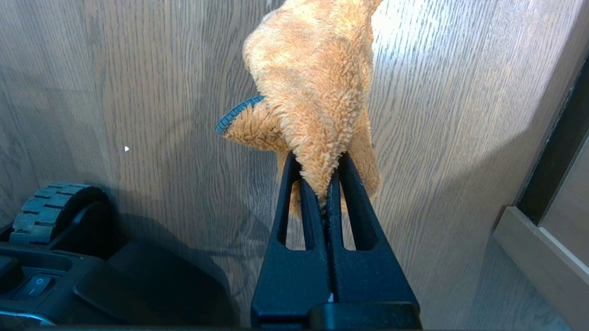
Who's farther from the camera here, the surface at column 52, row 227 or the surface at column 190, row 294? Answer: The surface at column 190, row 294.
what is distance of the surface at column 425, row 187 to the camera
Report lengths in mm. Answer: 477 mm.
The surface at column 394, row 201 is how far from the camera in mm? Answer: 487 mm.
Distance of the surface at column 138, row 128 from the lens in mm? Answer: 448 mm.
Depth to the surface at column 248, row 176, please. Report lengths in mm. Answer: 474 mm.
